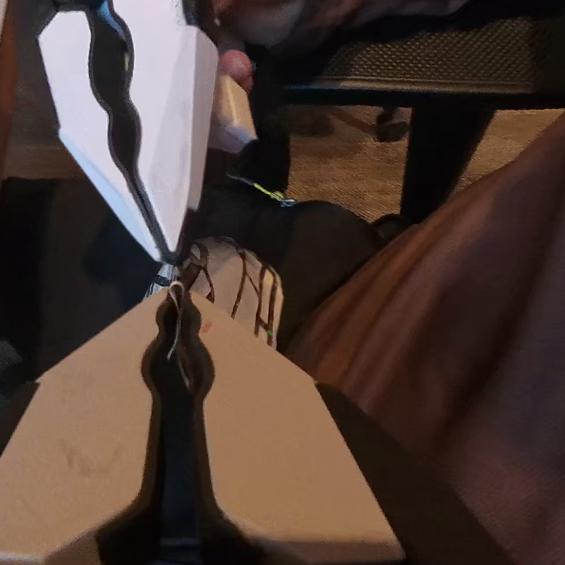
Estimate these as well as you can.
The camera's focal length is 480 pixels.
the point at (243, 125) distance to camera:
18.0 centimeters
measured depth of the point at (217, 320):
11.4 centimeters
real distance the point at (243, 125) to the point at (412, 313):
9.6 centimeters
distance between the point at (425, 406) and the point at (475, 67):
21.3 centimeters
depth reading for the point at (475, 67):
31.0 centimeters
